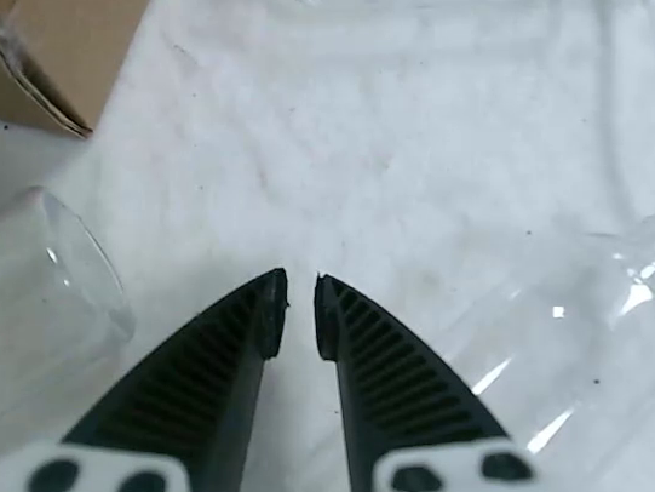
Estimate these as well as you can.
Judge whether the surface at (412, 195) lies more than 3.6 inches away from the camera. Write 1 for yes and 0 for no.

1

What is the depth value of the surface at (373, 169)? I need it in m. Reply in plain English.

The depth of the surface at (373, 169) is 0.198 meters.

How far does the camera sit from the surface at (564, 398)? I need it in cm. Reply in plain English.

The camera is separated from the surface at (564, 398) by 18.1 centimeters.

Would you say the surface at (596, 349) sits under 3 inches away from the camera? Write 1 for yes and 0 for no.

0

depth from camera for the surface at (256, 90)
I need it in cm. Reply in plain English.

From the lens, the surface at (256, 90) is about 20.1 centimeters away.

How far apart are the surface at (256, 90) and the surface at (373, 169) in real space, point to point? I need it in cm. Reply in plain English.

Measured in 3D, the distance from the surface at (256, 90) to the surface at (373, 169) is 5.3 centimeters.

